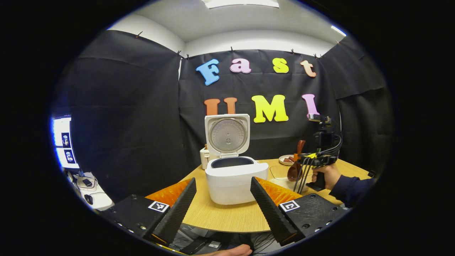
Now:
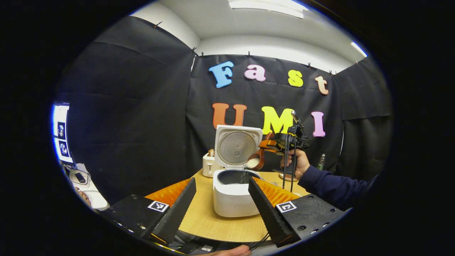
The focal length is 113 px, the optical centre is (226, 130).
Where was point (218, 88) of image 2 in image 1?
[207, 85]
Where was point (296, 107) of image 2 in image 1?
[286, 93]
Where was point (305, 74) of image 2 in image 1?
[289, 60]
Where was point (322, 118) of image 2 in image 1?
[314, 99]
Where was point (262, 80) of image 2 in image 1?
[248, 71]
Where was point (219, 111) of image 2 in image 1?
[211, 107]
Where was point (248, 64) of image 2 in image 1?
[232, 58]
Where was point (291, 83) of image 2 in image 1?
[277, 71]
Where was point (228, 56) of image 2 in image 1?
[212, 54]
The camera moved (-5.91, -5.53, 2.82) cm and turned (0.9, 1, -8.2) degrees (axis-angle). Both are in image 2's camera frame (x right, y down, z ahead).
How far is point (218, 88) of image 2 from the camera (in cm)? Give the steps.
In image 1: (207, 85)
Lens distortion: too large to triangulate
Depth by eye ~ 100.5 cm
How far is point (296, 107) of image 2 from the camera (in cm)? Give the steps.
In image 1: (286, 93)
Lens distortion: too large to triangulate
Depth by eye ~ 89.3 cm
